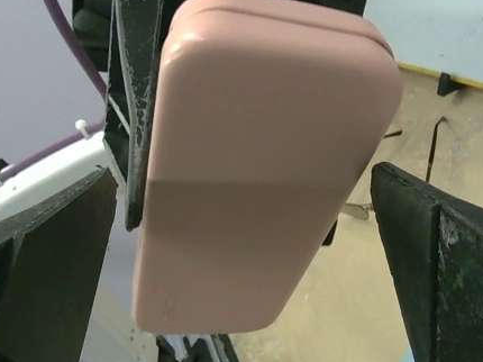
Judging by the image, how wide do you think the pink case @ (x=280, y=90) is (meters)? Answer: It's about 0.066 m across.
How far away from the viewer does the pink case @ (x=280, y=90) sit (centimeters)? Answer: 11.5 cm or so.
